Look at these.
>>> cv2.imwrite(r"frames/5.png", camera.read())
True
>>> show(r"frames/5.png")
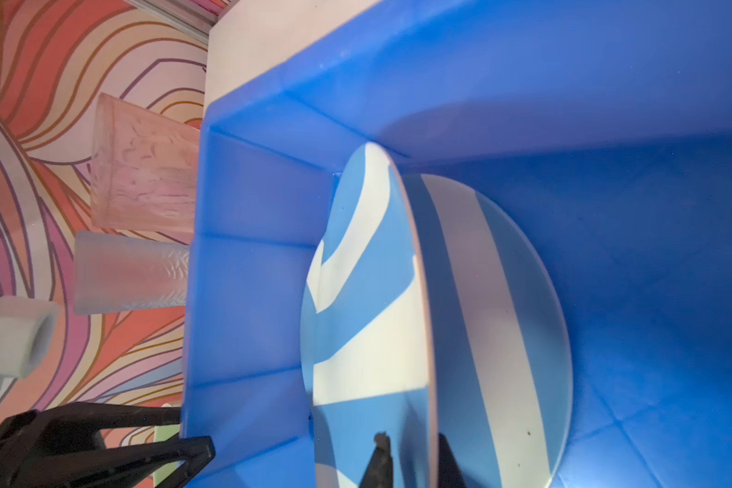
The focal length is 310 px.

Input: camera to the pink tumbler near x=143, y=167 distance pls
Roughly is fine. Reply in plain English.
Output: Relative to the camera, the pink tumbler near x=143, y=167 sits at a depth of 199 mm.
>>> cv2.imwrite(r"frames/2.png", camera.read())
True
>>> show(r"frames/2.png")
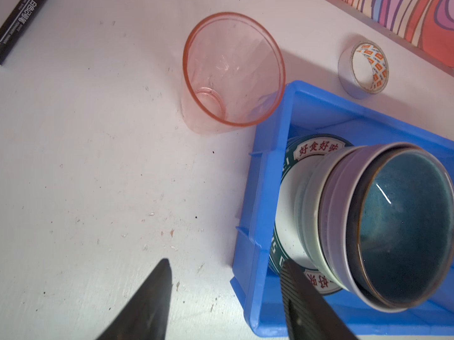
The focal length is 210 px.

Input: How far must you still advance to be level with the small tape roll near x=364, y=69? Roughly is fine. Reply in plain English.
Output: The approach-axis offset between the TCP and the small tape roll near x=364, y=69 is 349 mm.
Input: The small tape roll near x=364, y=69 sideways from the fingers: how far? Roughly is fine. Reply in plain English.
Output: Centering the tool tip on the small tape roll near x=364, y=69 calls for a sideways translation of 259 mm to the right.
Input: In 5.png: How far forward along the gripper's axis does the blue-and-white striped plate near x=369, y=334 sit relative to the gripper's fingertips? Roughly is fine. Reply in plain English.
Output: The remaining forward travel before the fingers are even with the blue-and-white striped plate near x=369, y=334 is 36 mm.
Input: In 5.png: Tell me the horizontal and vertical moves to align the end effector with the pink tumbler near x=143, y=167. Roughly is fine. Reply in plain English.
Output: The gripper is lined up with the pink tumbler near x=143, y=167 once it moves 169 mm to the left and 55 mm up.
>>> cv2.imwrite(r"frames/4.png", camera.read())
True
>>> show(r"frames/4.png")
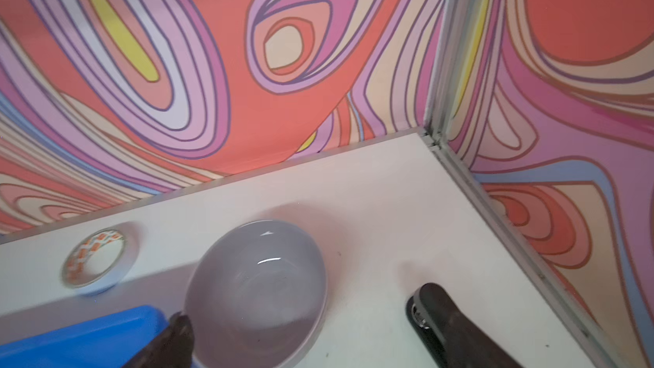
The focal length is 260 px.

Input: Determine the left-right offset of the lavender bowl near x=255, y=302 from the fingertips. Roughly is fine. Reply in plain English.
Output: Centering the tool tip on the lavender bowl near x=255, y=302 calls for a sideways translation of 77 mm to the left.
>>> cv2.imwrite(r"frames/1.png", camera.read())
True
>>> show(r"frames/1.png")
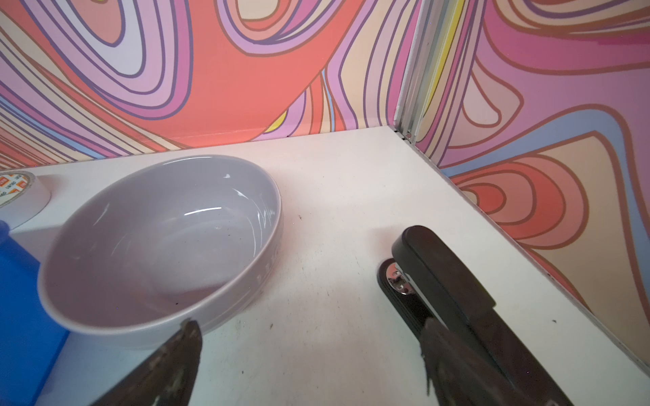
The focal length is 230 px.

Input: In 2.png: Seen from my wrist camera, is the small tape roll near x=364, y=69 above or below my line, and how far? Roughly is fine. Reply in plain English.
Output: In the tool frame, the up-or-down offset from the tool line to the small tape roll near x=364, y=69 is 41 mm up.
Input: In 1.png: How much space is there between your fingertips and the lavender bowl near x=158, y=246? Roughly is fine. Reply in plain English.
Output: Distance from the claw tips to the lavender bowl near x=158, y=246 is estimated at 207 mm.
